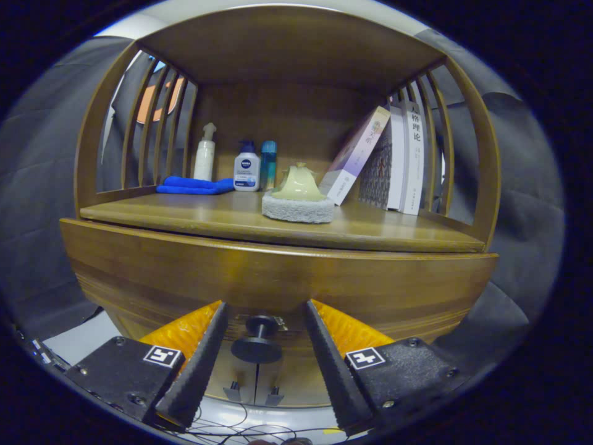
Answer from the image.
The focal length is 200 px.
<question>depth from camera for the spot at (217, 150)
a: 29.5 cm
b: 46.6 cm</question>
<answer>b: 46.6 cm</answer>
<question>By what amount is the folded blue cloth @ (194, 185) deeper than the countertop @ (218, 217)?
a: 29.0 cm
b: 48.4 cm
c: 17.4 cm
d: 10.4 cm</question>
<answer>c: 17.4 cm</answer>
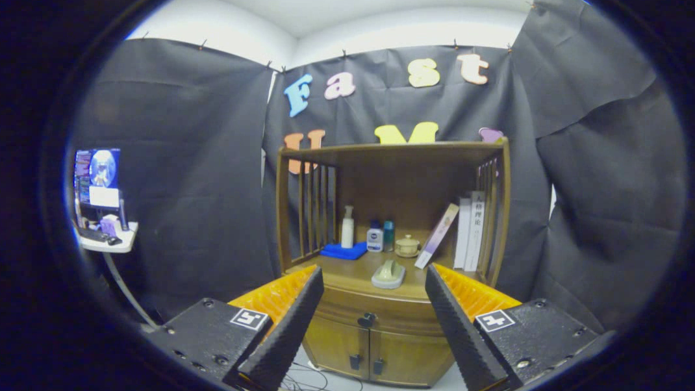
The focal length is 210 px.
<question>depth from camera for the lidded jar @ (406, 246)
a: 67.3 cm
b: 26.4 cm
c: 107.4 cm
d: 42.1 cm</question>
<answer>a: 67.3 cm</answer>
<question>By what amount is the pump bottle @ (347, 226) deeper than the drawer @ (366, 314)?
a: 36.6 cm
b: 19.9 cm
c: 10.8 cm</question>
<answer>a: 36.6 cm</answer>
